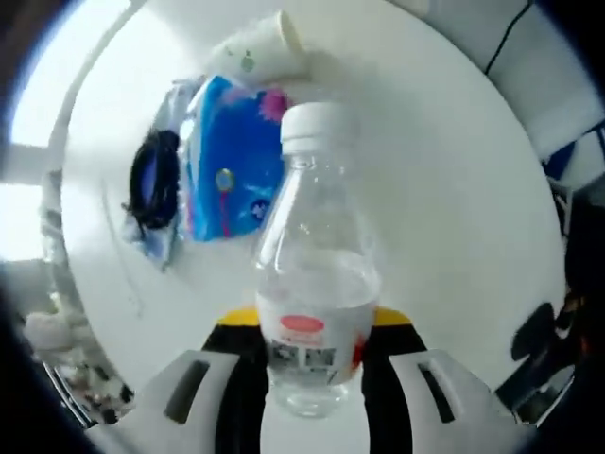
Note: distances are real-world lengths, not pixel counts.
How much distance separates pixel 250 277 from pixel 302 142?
5.52 inches

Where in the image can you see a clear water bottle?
(317,284)

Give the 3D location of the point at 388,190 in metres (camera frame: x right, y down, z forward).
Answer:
(0.063, -0.026, 0.151)

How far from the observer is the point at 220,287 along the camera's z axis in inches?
7.04

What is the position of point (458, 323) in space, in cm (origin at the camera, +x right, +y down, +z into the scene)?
(14.8, 10.1, 14.2)

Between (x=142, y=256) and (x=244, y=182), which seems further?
(x=142, y=256)

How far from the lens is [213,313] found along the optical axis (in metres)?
0.182

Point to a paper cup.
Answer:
(255, 52)

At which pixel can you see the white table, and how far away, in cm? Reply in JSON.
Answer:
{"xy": [444, 170], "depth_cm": 14.2}

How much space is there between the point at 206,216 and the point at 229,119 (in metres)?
0.079

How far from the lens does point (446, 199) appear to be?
143 mm

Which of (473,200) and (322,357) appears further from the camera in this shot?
(473,200)

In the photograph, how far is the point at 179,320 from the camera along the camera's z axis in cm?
19.3

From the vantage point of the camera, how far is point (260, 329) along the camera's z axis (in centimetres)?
7.9

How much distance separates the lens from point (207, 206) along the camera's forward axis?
5.02 inches

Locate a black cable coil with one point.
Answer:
(151, 184)

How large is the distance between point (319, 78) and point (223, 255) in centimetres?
19.3

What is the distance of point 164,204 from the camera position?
168mm

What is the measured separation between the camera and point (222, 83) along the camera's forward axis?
0.123 metres

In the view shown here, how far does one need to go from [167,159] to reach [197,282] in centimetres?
13.5

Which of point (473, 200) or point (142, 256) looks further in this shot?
point (142, 256)

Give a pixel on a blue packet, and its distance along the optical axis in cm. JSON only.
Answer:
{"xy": [232, 161], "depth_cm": 14.5}
